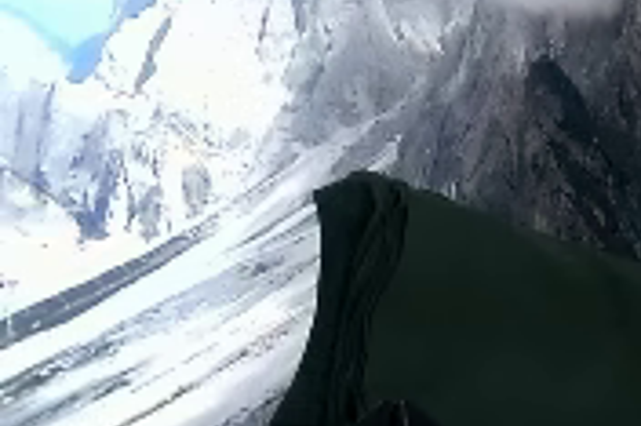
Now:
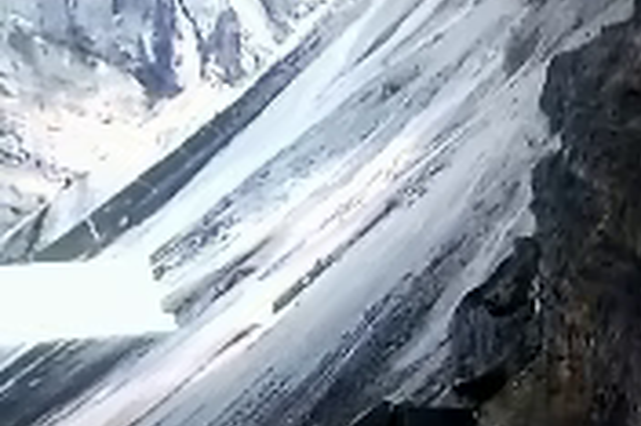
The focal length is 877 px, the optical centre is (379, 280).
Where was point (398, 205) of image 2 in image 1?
[249, 354]
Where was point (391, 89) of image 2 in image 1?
[261, 268]
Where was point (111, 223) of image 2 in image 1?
[25, 324]
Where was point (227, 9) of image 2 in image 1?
[156, 185]
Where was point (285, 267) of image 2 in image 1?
[155, 385]
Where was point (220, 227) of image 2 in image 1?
[112, 345]
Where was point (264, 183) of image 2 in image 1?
[153, 318]
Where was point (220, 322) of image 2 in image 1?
[93, 419]
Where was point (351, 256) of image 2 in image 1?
[207, 386]
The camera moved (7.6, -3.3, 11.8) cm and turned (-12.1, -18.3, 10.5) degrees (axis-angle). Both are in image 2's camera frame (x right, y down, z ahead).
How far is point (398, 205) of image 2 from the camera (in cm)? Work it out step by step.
Match in image 1: (249, 354)
Lens distortion: small
Corrected for the turn = (249, 354) rotated by (12.1, 18.3, -10.5) degrees = (530, 164)
Disparity in x = 530 - 398 = 132 px
Pixels from centre = 530 - 379 = 151 px
Depth = (focal length · move right - pixels from centre · move ahead) / disparity = (877 · 7.6 - 151 · 11.8) / 132 = (6665.2 - 1781.8) / 132 = 4883.4 / 132 = 37.0 cm
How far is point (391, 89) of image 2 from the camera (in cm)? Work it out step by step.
Match in image 1: (261, 268)
Lens distortion: small
Corrected for the turn = (261, 268) rotated by (12.1, 18.3, -10.5) degrees = (526, 74)
Disparity in x = 526 - 391 = 135 px
Pixels from centre = 526 - 379 = 147 px
Depth = (focal length · move right - pixels from centre · move ahead) / disparity = (877 · 7.6 - 147 · 11.8) / 135 = (6665.2 - 1734.6) / 135 = 4930.6 / 135 = 36.5 cm
